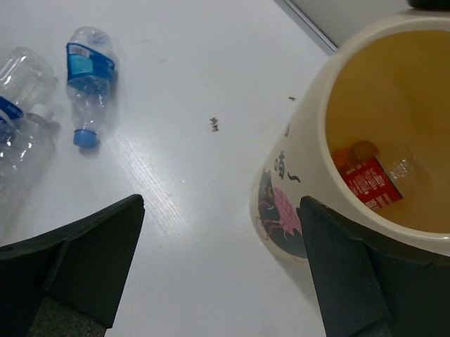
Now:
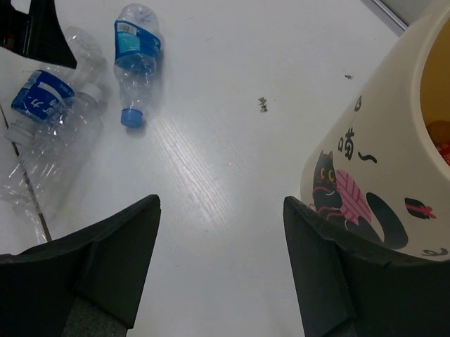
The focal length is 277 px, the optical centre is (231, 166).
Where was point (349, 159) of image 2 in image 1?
[281, 178]
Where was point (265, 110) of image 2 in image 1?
[216, 130]
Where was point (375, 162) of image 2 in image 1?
[299, 182]
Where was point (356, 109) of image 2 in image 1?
[285, 135]
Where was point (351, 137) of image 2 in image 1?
[283, 159]
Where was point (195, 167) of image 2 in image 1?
[150, 185]
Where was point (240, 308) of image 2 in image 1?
[194, 319]
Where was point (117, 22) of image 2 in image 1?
[69, 44]
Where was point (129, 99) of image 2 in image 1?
[82, 119]
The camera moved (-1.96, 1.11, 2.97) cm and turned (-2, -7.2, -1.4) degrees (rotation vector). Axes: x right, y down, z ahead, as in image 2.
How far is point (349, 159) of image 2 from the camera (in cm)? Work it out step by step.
Same point in image 1: (281, 178)
Lens distortion: small
Corrected for the turn = (281, 178) rotated by (2, 7.2, 1.4) degrees = (318, 170)
Disparity in x = 318 − 349 = -31 px
Pixels from centre = 318 − 231 = 87 px
Depth = (focal length × move right − pixels from centre × move ahead) ÷ disparity = (277 × (-1.96) − 87 × 2.97) ÷ (-31) = (-542.92 − 258.39) ÷ (-31) = -801.31 ÷ (-31) = 25.8 cm
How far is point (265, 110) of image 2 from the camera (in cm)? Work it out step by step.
Same point in image 1: (216, 130)
Lens distortion: small
Corrected for the turn = (216, 130) rotated by (2, 7.2, 1.4) degrees = (252, 120)
Disparity in x = 252 − 265 = -13 px
Pixels from centre = 252 − 231 = 21 px
Depth = (focal length × move right − pixels from centre × move ahead) ÷ disparity = (277 × (-1.96) − 21 × 2.97) ÷ (-13) = (-542.92 − 62.37) ÷ (-13) = -605.29 ÷ (-13) = 46.6 cm
